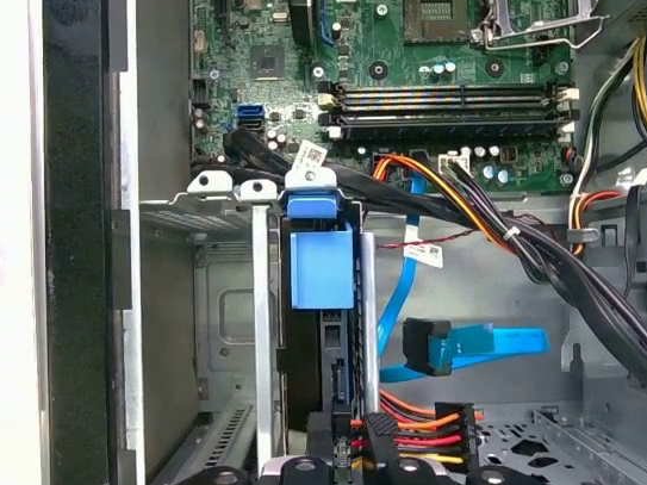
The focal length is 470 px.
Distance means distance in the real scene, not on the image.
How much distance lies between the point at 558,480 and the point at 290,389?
154 mm

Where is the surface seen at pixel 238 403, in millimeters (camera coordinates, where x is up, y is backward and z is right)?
(-106, -309, -56)

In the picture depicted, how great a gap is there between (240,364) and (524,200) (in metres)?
0.218

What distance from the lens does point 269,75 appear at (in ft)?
1.006

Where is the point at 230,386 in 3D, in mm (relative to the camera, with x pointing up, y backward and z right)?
(-96, -313, -62)

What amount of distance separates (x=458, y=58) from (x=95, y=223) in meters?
0.255

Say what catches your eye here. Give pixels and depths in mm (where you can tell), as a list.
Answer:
- flat blue data cable (470, 346)
- disk (322, 273): 161 mm

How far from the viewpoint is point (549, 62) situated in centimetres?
30.8

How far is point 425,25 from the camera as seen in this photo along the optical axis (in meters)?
0.308

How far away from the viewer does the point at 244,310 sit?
0.316 metres

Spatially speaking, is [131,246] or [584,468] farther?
[584,468]

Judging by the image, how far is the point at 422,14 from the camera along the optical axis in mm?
310

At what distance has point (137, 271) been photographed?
15.2cm

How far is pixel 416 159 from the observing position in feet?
0.893

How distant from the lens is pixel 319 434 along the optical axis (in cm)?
13.8

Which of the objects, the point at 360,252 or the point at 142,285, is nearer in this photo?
the point at 360,252

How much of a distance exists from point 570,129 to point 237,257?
22.3 centimetres

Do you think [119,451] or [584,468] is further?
[584,468]
